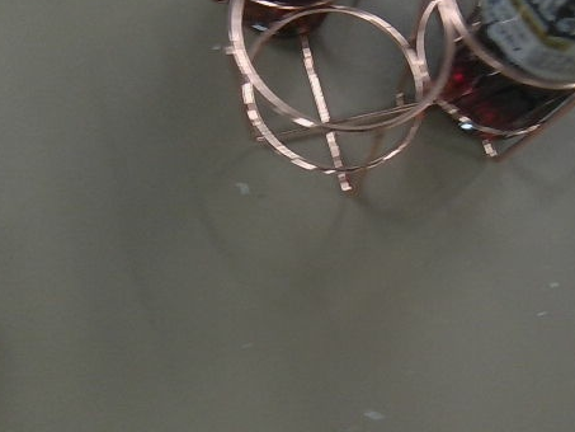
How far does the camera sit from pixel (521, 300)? 320 mm
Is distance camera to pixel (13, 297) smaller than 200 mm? no
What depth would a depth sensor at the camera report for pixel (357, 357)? 315 mm
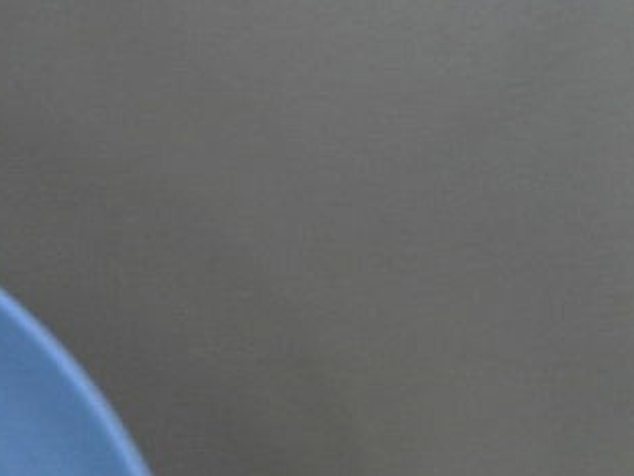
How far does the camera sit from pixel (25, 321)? 196 mm
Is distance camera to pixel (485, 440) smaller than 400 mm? yes
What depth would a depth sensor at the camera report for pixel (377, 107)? 221 mm
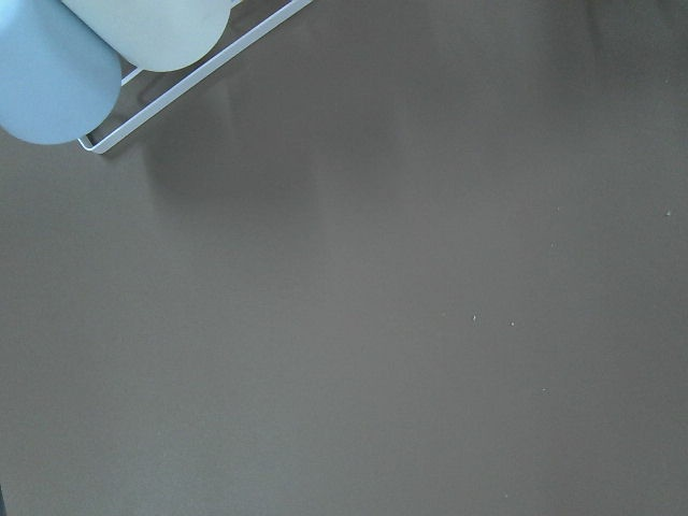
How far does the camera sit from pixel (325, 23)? 345 mm
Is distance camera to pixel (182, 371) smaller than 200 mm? no
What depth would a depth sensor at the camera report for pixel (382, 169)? 347 mm
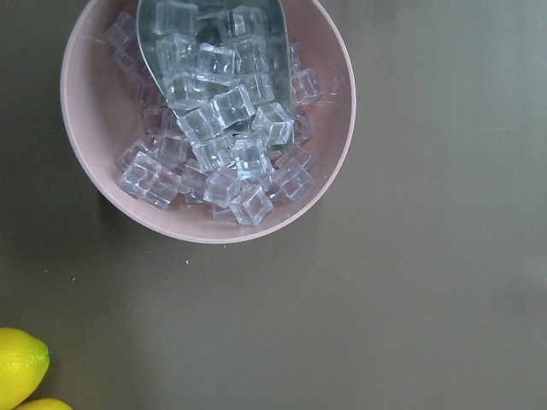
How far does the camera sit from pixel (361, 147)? 395 mm
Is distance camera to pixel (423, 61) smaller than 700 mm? yes
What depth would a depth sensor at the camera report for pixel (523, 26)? 422 mm
